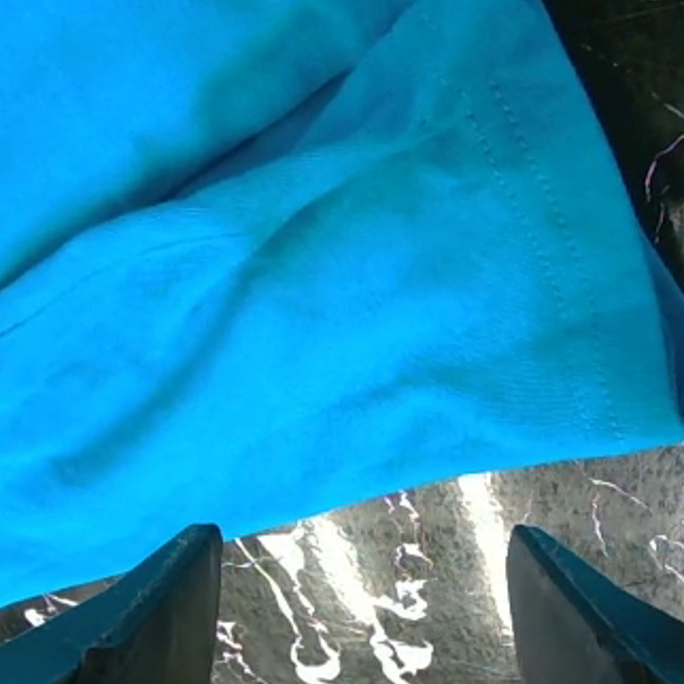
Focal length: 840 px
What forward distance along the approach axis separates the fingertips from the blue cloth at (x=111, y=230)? 6.8 centimetres
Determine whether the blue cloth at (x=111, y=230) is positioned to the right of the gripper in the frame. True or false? false
